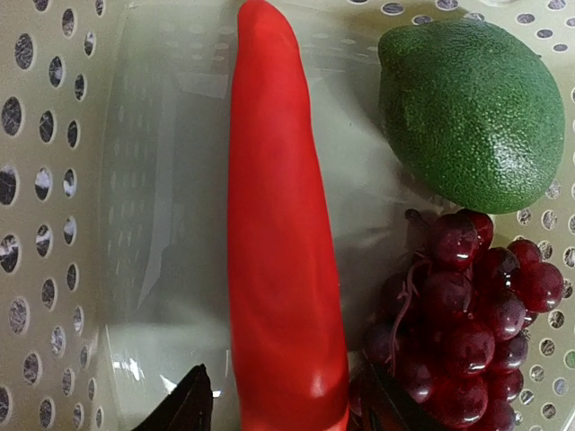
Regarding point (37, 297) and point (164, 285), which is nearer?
point (37, 297)

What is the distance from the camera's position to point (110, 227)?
10.1cm

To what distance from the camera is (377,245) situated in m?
0.124

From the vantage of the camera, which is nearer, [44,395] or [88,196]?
[44,395]

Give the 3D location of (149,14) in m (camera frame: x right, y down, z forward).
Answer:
(-0.049, -0.077, 0.093)

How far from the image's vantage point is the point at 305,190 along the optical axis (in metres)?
0.071

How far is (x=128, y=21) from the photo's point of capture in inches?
3.58

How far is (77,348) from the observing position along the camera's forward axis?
0.278 feet

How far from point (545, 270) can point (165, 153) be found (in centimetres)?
15.2

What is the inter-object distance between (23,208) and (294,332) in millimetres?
73

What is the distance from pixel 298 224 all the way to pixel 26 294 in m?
0.073

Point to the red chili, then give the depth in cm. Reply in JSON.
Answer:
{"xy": [284, 233], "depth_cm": 6.9}

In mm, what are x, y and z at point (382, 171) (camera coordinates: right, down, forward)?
(42, -18, 121)

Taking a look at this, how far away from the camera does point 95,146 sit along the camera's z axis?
0.302 ft

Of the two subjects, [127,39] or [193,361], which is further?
[193,361]

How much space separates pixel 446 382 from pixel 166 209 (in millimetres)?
115

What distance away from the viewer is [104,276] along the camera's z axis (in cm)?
10.3

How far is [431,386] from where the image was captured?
84mm
